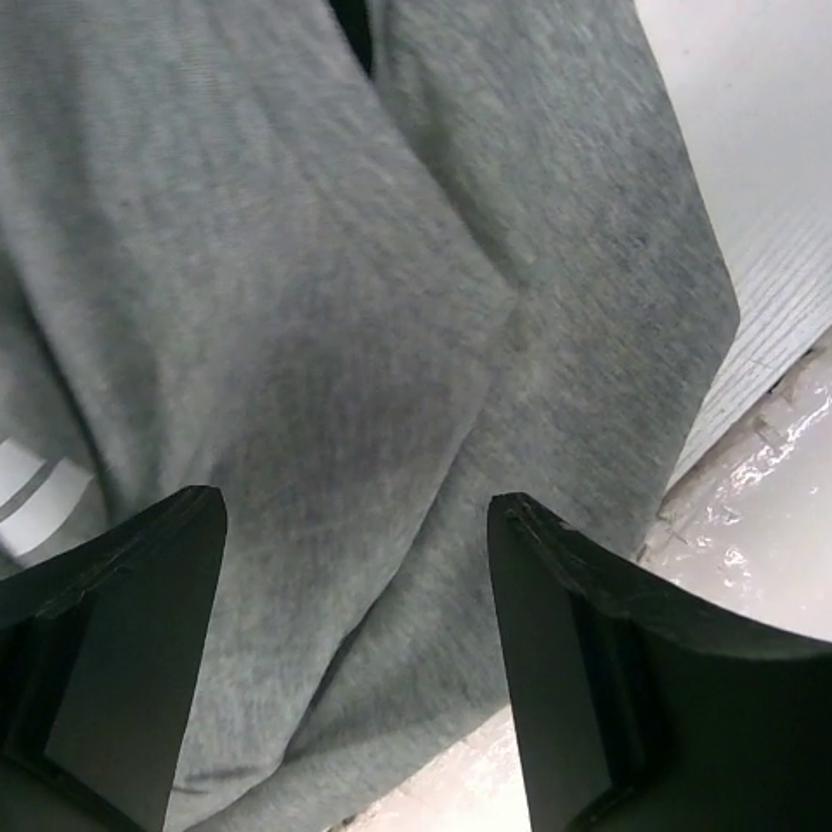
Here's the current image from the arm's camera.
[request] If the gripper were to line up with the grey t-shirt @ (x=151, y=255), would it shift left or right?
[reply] left
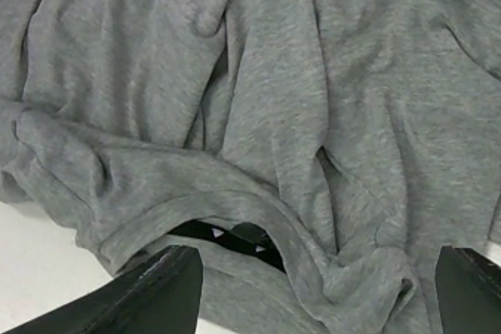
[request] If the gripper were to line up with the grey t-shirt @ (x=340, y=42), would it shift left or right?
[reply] right
